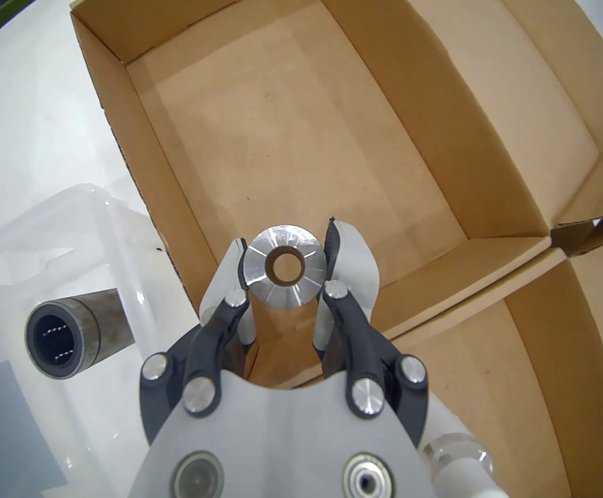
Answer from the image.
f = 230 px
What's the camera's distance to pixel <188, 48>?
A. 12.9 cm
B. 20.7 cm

B. 20.7 cm

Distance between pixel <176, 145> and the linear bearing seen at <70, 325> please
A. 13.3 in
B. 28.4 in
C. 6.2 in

C. 6.2 in

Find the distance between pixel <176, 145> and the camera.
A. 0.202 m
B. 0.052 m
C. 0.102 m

A. 0.202 m

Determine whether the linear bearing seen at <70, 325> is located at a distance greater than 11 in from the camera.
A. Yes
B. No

B. No

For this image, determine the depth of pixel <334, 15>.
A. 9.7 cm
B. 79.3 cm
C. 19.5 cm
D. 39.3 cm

C. 19.5 cm

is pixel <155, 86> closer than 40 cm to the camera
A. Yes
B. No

A. Yes

